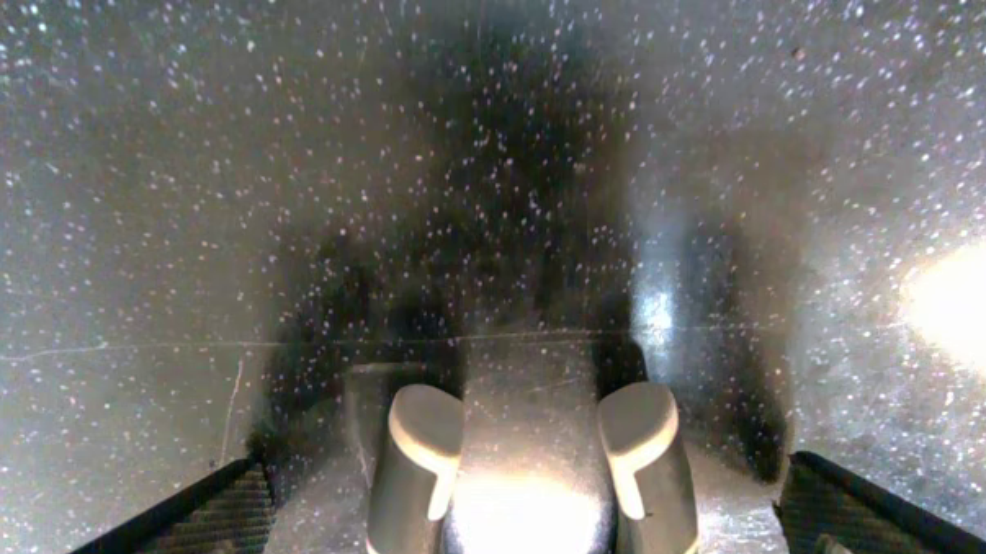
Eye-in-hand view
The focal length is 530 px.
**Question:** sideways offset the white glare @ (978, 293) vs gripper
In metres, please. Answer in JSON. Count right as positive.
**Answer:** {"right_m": 0.078}

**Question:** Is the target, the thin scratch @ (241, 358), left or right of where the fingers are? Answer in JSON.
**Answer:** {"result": "left"}

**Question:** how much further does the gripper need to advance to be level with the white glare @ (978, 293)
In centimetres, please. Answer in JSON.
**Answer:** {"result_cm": 1.4}

